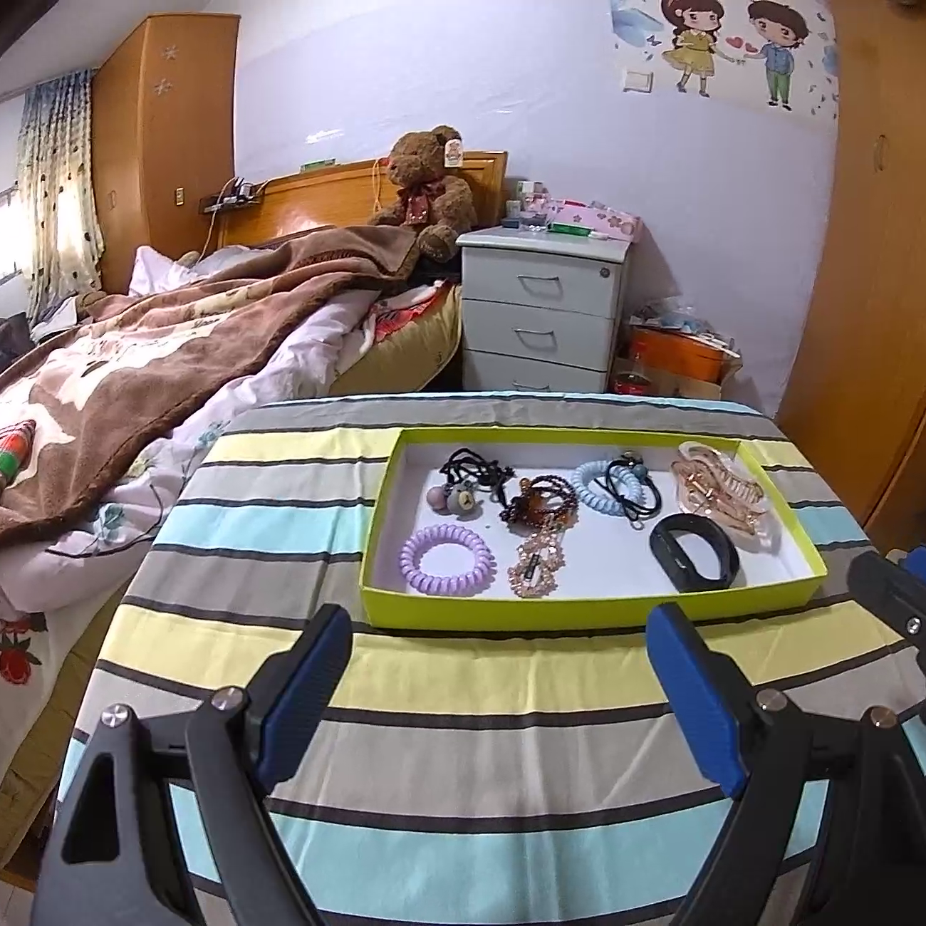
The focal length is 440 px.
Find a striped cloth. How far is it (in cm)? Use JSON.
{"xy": [481, 779], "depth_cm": 16.3}
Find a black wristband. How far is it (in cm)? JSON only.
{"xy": [667, 551], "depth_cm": 25.1}
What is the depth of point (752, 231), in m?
1.033
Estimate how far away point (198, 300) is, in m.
0.982
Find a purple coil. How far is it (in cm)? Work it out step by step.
Position in the image: (426, 538)
Edges: (399, 559), (494, 559)
Span in pixels = 494 - 399 = 95 px
Physical span ≈ 5.6 cm
Distance from the camera = focal length · physical span / span in pixels = 440 · 5.6 / 95 = 25.9 cm
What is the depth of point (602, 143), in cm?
104.0
